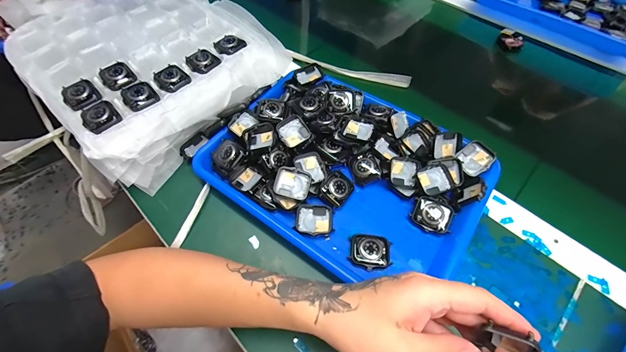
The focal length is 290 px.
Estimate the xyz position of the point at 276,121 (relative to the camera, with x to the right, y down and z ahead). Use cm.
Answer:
(-5.0, -7.4, 38.7)

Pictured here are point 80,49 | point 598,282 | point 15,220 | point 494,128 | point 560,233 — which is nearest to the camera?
point 598,282

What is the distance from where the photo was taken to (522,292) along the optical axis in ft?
1.009

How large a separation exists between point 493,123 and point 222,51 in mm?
945

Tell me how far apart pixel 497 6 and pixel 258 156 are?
604mm

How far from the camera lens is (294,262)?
1.096 ft

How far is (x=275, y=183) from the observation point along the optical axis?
347 millimetres

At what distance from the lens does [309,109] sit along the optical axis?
1.294ft

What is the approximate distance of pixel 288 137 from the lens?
38.3cm

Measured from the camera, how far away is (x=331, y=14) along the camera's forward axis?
0.907 m

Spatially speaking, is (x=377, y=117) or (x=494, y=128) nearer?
(x=377, y=117)

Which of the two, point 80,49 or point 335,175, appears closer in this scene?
point 335,175

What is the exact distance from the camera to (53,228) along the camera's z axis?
1.139m

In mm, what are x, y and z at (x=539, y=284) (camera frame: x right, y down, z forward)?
(245, 117, 315)

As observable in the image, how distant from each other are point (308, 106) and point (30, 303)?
1.111 feet

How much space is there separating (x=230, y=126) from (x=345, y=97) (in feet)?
0.549

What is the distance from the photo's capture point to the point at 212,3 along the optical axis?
463 millimetres

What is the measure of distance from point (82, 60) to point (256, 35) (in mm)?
246

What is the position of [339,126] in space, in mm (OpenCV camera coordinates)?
(36, -67, 387)

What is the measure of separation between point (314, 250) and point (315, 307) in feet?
0.368

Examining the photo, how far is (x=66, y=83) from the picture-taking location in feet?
1.246

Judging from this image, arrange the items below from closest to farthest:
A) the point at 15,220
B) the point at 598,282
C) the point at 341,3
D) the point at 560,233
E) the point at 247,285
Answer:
the point at 247,285, the point at 598,282, the point at 560,233, the point at 341,3, the point at 15,220

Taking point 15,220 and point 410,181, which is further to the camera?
point 15,220
